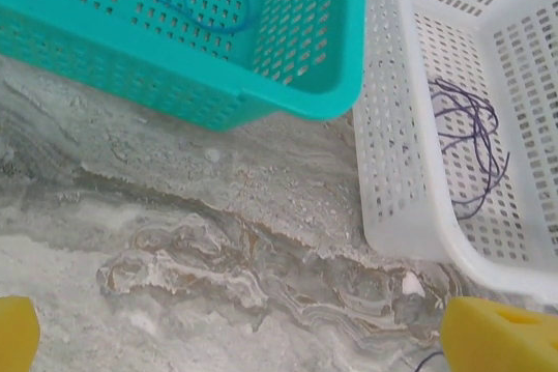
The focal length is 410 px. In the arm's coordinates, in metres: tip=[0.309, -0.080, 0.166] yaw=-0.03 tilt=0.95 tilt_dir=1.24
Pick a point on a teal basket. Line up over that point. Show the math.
Teal basket: at (217, 22)
Spot straight below the gripper: (133, 341)
Gap right in the image ≈ 0.039 m
Gap up in the image ≈ 0.232 m
Image right, in the arm's axes = (cos(yaw), sin(yaw)) = (cos(-0.03), sin(-0.03)) = (1.000, -0.030)
Image up, in the arm's axes = (-sin(yaw), cos(yaw)) = (0.030, 1.000)
Move = gap right · image right + gap up · image up = 0.039 · (1.000, -0.030) + 0.232 · (0.030, 1.000) = (0.046, 0.231) m
New position = tip + move = (0.309, -0.080) + (0.046, 0.231) = (0.355, 0.151) m
Length of the move = √(0.046² + 0.231²) = 0.236 m
Lined up already (within 0.02 m)? 0.236 ≥ 0.02, so no
